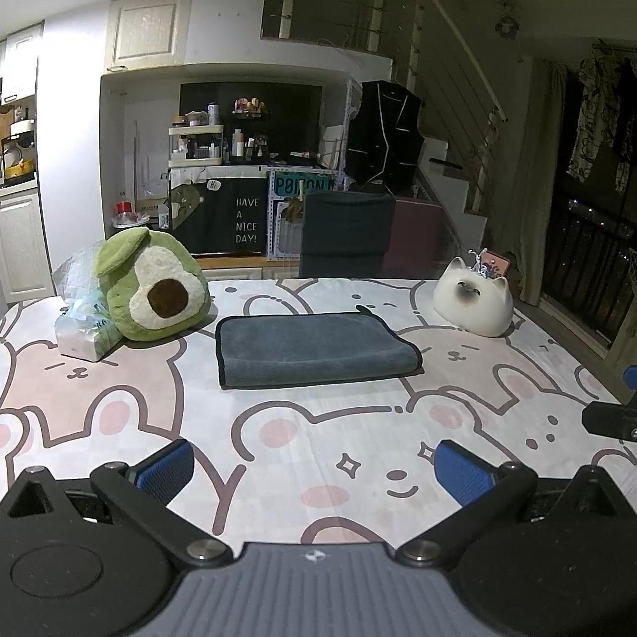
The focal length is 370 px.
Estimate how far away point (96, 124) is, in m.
1.412
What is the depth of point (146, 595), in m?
0.045
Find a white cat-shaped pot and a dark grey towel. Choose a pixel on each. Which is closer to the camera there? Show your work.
White cat-shaped pot: at (477, 304), depth ≈ 62.5 cm
Dark grey towel: at (291, 350), depth ≈ 53.4 cm
Depths: 53.4 < 62.5
Closer to the camera: dark grey towel
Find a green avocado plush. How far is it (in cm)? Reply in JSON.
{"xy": [156, 288], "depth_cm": 50.5}
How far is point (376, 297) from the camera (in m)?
0.741
